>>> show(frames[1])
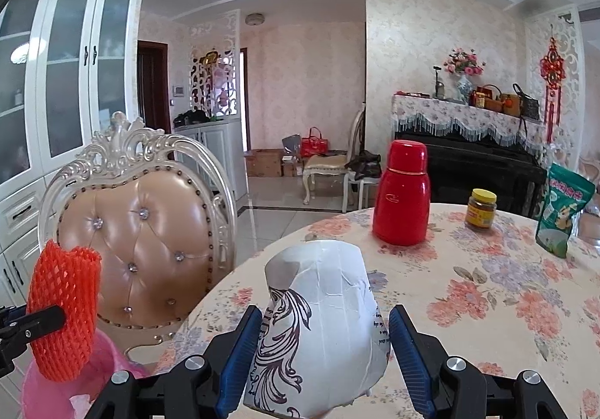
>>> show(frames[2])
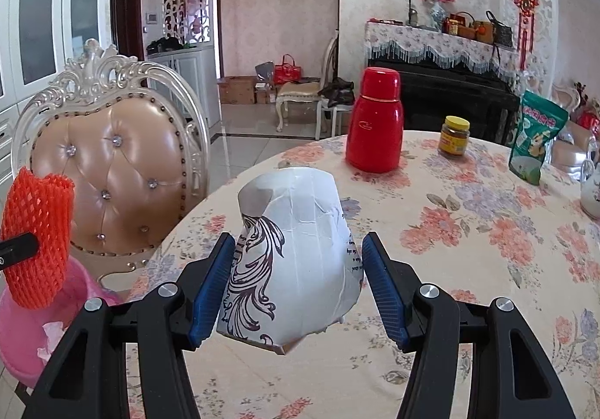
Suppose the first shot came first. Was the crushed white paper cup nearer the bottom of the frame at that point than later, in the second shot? yes
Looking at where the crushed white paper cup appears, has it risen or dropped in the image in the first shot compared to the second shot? dropped
